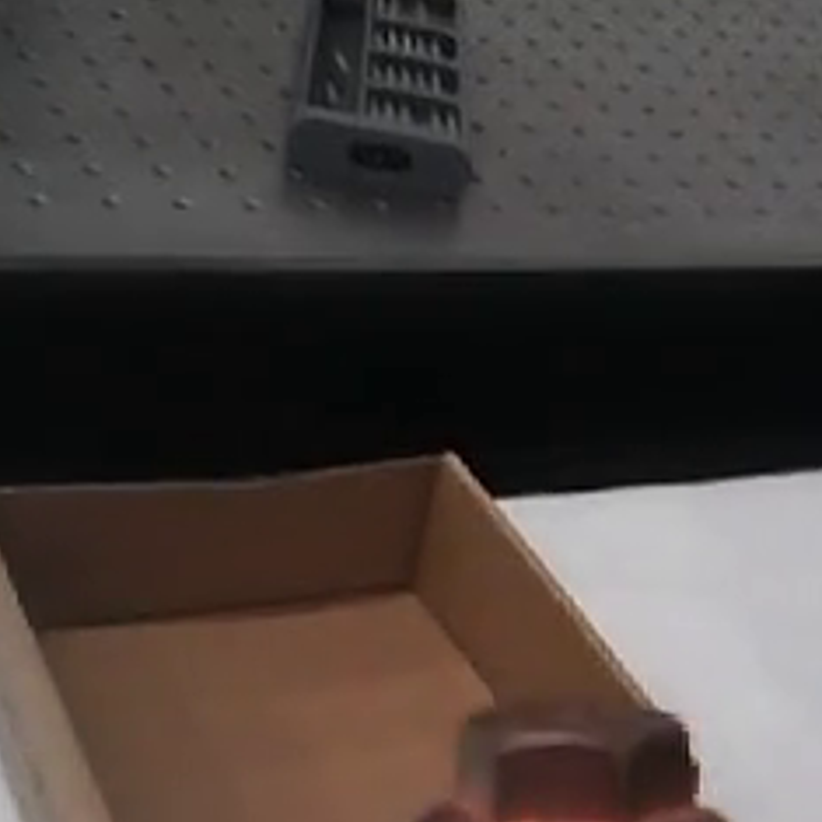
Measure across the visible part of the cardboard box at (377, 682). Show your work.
Real size ~ 15.3 cm
Edges: (8, 775), (588, 630)
Apparent size = sqrt((588 - 8)**2 + (775 - 630)**2) = 598 px
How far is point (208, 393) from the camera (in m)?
0.587
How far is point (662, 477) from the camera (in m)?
0.664
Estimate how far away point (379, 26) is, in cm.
69.5
